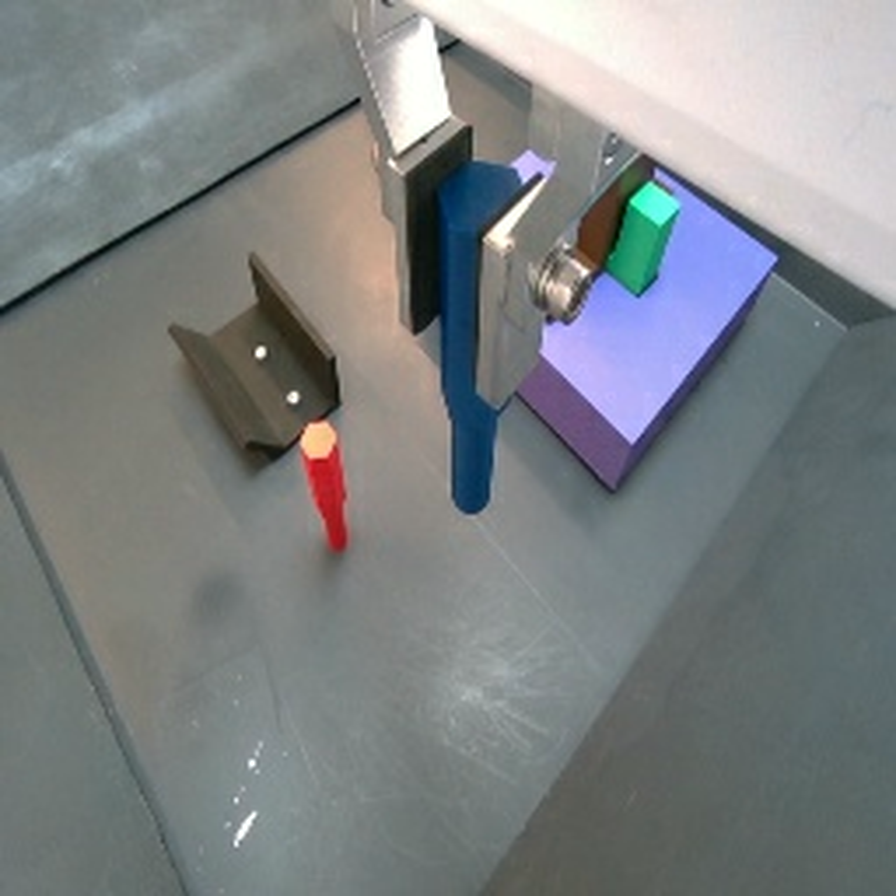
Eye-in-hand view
Suppose you trimmed away the left half of the picture. Would most of the green block at 649,222 remain? Yes.
If you numbered the red peg and the green block at 649,222 from right to left, which would get number 1: the red peg or the green block at 649,222? The green block.
Tearing strips off a print of this image starting at its bottom, which of the red peg or the green block at 649,222 is torn away first? The red peg.
